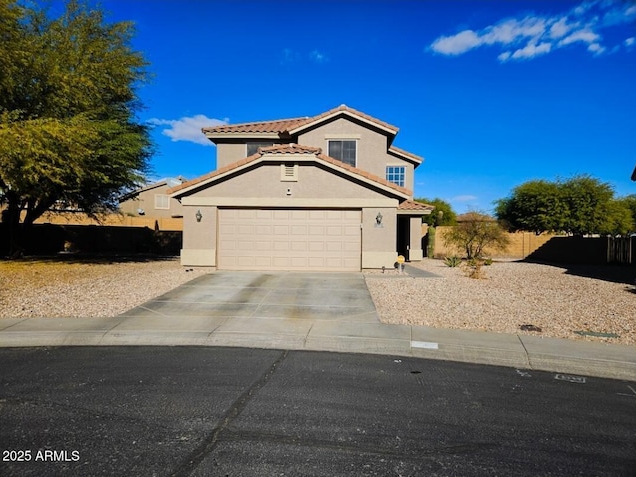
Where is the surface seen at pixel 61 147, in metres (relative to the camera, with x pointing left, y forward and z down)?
(8.74, 14.57, -3.10)

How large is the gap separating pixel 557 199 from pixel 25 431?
40013mm

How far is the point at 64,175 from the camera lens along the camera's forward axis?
15968mm

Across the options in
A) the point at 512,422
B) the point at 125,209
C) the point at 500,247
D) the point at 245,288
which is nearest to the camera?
the point at 512,422

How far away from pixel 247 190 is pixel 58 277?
22.7 ft

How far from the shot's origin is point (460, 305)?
1009cm

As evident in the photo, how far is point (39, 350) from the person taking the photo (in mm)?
6671

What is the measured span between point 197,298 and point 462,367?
22.1 ft

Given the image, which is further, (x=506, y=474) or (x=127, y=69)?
(x=127, y=69)

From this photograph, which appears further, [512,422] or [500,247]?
[500,247]

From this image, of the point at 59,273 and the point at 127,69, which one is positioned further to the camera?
the point at 127,69

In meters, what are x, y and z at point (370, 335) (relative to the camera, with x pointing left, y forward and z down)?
(-0.92, 7.44, 1.69)

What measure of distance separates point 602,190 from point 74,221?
42979mm

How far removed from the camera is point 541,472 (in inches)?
135

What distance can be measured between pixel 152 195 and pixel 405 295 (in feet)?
131

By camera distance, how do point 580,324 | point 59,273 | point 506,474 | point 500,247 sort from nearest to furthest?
point 506,474 < point 580,324 < point 59,273 < point 500,247

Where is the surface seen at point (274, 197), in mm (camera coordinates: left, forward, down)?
(1625, 15949, -1532)

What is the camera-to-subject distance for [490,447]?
12.5 feet

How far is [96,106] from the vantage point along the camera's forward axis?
58.2 ft

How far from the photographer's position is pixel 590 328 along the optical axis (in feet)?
26.9

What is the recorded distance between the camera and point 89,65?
16.8 meters

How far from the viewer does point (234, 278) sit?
1375 centimetres

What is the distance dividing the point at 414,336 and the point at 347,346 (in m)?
1.27
